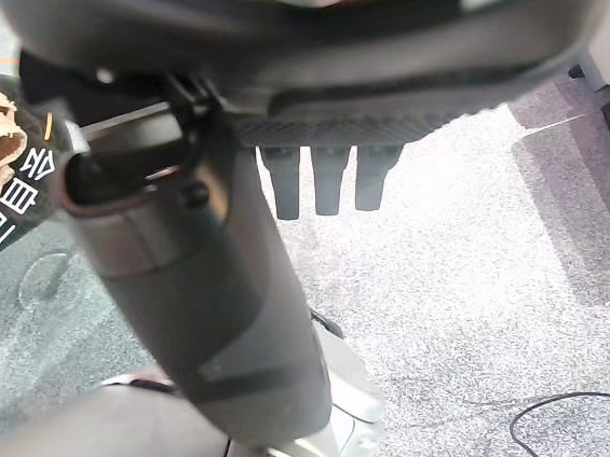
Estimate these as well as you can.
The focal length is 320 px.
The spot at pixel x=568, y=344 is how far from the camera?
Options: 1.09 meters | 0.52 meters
0.52 meters
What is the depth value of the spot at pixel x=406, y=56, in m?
0.05 meters
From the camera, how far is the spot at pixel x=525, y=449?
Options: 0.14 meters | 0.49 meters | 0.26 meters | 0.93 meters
0.49 meters
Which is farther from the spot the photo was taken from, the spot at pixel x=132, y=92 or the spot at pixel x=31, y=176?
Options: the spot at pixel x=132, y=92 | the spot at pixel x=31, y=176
the spot at pixel x=31, y=176
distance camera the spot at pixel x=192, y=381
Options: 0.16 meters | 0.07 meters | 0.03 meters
0.07 meters
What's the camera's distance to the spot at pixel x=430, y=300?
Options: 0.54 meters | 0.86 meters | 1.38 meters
0.54 meters
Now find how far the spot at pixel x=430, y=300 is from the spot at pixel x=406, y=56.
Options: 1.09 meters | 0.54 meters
0.54 meters
